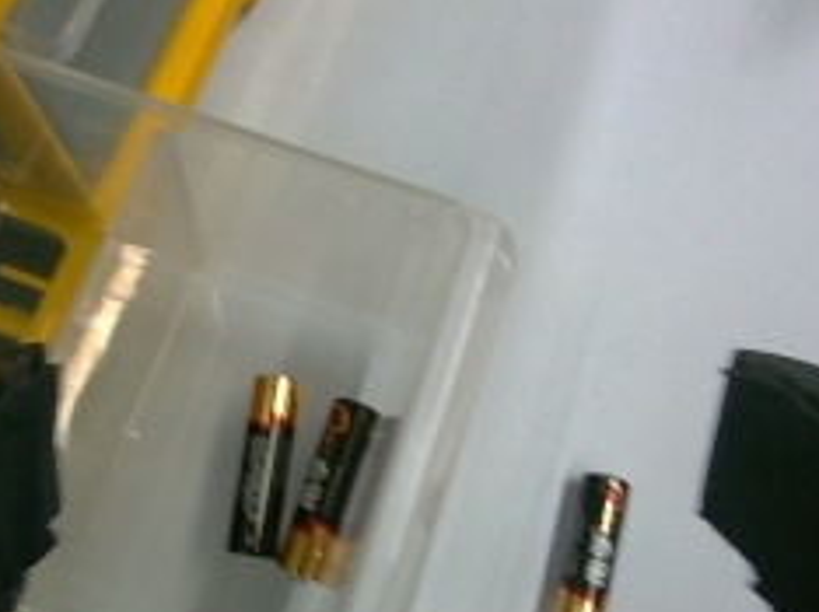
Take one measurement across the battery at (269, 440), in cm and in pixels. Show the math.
Physical size ≈ 4.9 cm
Endpoints: (251, 555), (280, 376)
Size in pixels = √((280 − 251)² + (555 − 376)²) = 181 px
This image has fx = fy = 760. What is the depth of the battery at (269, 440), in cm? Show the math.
Distance = focal length × physical size ÷ size in pixels = 760 × 4.9 ÷ 181 = 20.6 cm
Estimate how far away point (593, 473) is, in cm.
22.5
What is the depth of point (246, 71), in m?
0.279
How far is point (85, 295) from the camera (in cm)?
15.6
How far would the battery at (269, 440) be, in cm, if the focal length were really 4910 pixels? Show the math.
Distance = focal length × physical size ÷ size in pixels = 4910 × 4.9 ÷ 181 = 132.9 cm
